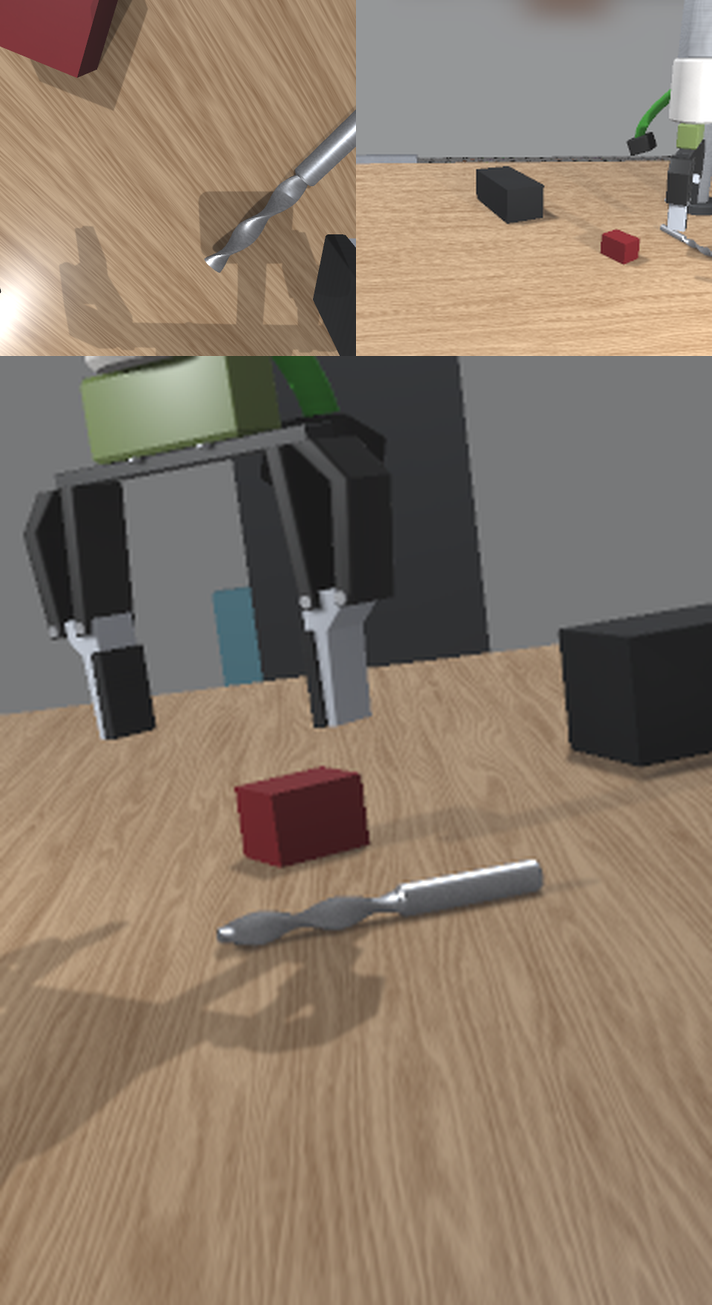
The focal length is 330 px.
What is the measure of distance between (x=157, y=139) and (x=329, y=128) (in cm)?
8.1

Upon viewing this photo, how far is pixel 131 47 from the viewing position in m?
0.14

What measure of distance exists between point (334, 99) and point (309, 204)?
0.05 m

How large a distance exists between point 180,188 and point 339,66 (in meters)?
0.09

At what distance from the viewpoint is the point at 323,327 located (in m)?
0.20

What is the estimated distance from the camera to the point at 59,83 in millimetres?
145

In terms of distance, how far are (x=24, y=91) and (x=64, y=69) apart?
44 millimetres

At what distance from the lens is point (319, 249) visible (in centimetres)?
18.1

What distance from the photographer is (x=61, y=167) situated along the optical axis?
0.16 meters

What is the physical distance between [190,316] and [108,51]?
15.6 centimetres

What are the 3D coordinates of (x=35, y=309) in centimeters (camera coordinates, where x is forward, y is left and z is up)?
(19.7, 8.5, -7.9)

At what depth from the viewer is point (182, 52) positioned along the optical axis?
140mm

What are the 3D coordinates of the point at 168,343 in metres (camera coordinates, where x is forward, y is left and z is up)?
(0.209, 0.006, -0.105)

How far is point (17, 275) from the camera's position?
0.19m

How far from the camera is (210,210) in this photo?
0.17m

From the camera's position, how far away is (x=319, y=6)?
13.3cm

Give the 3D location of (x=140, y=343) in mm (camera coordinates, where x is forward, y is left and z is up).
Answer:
(209, 24, -105)
